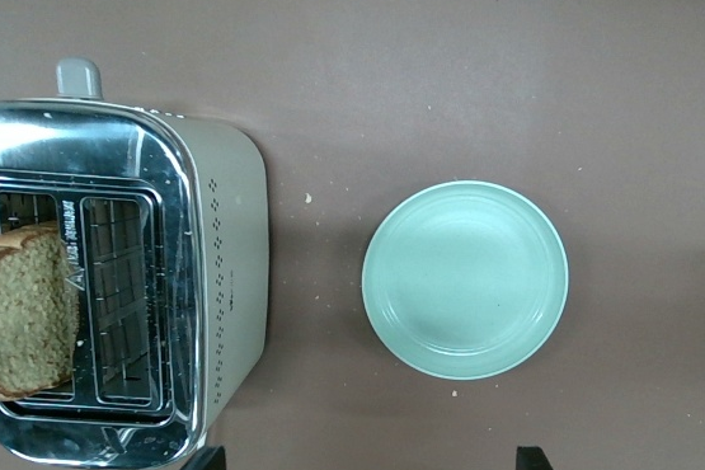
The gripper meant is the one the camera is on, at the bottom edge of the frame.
1. what correction lines the end effector up with the toaster? horizontal and vertical
In centimeters, please.
left: 18.5 centimetres and up: 3.9 centimetres
2. Need the vertical delta between the gripper's pointing axis and the pale green plate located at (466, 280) in end-effector coordinates. In centimeters, please.
up: 2.4 centimetres
3. How far in front of the tool tip does the toaster sit along the approach axis, ignoring sideways offset, in centimeters?
19.0 centimetres
